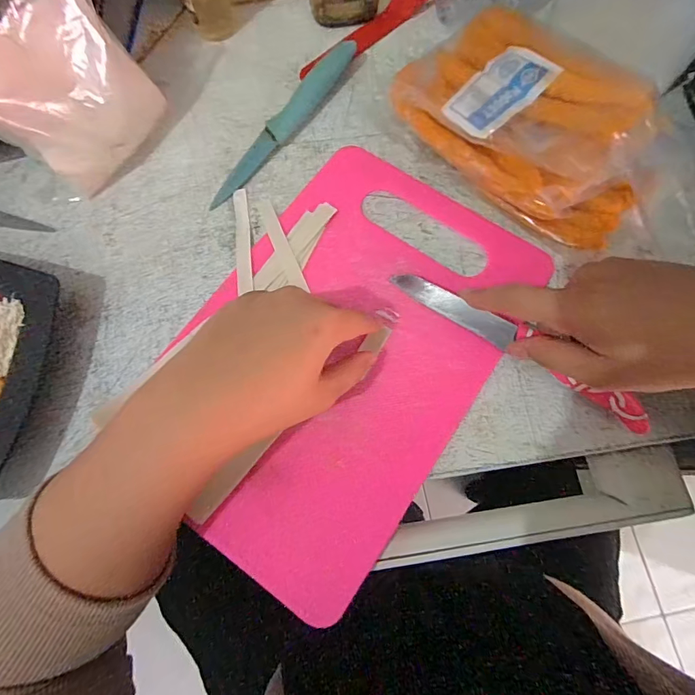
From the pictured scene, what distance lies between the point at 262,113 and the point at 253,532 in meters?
0.318

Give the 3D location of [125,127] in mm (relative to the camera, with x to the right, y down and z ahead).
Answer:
(-166, -164, 305)

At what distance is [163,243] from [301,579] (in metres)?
0.252

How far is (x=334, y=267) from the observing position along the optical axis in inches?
11.84

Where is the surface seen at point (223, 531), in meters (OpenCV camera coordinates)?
(-0.076, 0.112, 0.249)

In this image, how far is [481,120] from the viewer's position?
0.280 metres

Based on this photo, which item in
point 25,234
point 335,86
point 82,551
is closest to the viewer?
point 82,551

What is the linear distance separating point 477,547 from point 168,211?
331 millimetres

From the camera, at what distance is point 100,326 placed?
0.293 meters

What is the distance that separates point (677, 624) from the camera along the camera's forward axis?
1.005 meters

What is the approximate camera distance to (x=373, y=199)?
317 mm

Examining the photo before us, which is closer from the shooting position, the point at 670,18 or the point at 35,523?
the point at 35,523

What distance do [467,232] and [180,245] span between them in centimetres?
21.8

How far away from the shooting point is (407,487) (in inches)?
10.20

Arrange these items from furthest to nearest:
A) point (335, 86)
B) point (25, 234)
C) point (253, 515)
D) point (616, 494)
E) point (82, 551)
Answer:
point (335, 86), point (25, 234), point (616, 494), point (253, 515), point (82, 551)

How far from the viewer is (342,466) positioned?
0.866 feet

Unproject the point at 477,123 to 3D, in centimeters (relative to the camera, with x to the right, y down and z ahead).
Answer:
(8.9, -15.4, 28.0)

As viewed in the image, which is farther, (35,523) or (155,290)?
(155,290)

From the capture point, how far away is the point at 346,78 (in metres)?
0.352

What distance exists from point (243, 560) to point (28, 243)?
28.1 cm

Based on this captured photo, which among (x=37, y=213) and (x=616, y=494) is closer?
(x=616, y=494)

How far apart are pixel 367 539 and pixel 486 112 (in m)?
0.292

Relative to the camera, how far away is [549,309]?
22.3 cm
